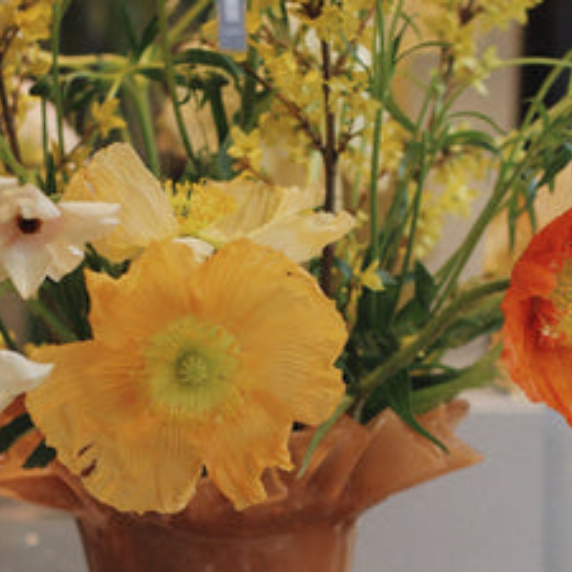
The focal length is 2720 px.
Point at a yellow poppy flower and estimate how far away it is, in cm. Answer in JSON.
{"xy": [191, 377], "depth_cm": 121.5}
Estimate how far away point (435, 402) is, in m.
1.36
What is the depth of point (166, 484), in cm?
123.2
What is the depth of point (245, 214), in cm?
124.1
